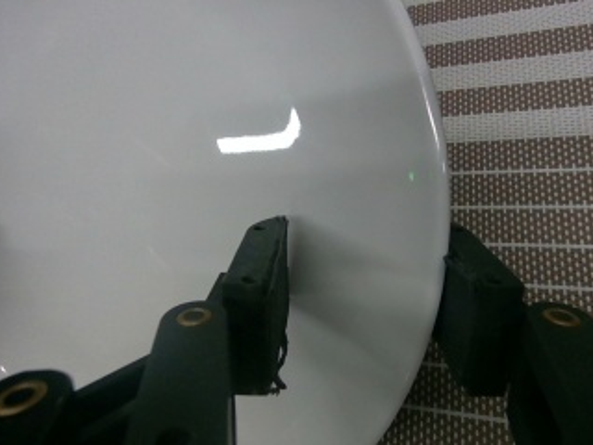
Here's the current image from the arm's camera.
- Between point [340, 314] and point [529, 271], how far is it?
(1) 66 mm
(2) 33 mm
- (1) 66 mm
- What is the depth value of point [529, 271]?
(1) 117 mm
(2) 243 mm
(3) 56 mm
(4) 27 mm
- (1) 117 mm
- distance camera point [408, 162]
(1) 85 mm
(2) 47 mm
(3) 156 mm
- (1) 85 mm
- How far from the camera would you say point [282, 360] is?
(1) 94 mm
(2) 196 mm
- (1) 94 mm
- distance camera point [586, 343]
(1) 126 mm
(2) 27 mm
(3) 272 mm
(4) 58 mm
- (4) 58 mm
- I'd like the distance from the camera to point [340, 314].
(1) 62 mm
(2) 92 mm
- (2) 92 mm
